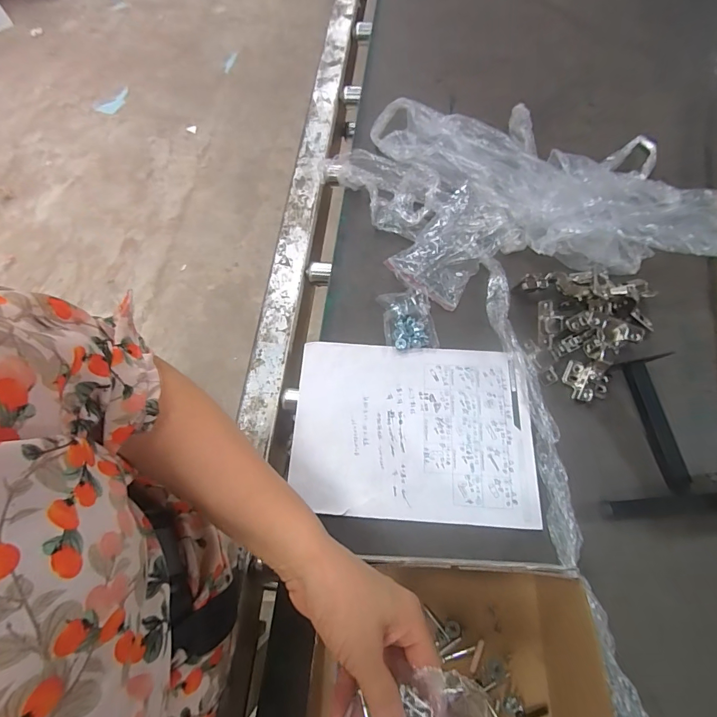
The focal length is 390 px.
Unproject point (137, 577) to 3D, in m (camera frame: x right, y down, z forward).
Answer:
(-0.117, 0.116, 0.203)

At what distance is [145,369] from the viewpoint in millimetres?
269

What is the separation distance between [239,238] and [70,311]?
1.569 meters

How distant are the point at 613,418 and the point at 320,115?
2.286ft

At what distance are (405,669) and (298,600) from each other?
87 mm

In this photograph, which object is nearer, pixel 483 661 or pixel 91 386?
pixel 91 386

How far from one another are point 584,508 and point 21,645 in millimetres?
476

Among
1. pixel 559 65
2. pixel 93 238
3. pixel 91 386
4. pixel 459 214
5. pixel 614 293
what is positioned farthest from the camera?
pixel 93 238

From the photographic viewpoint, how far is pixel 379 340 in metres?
0.514

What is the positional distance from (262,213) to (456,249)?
1482 millimetres

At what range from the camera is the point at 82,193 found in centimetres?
190.4

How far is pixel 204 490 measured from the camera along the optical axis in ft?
0.890

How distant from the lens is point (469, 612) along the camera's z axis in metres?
0.389

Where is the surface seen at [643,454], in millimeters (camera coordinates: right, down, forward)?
(337, 114, 456)

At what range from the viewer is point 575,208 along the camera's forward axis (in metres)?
0.530

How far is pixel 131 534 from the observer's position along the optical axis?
0.686ft

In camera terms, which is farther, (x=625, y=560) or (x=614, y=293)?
(x=614, y=293)

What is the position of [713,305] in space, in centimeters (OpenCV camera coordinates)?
(48.1, -7.2, 52.3)

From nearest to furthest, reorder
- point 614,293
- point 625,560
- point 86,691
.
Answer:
point 86,691, point 625,560, point 614,293

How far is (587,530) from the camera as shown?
0.422m

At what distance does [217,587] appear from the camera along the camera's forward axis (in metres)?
0.317

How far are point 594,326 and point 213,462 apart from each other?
1.483 ft
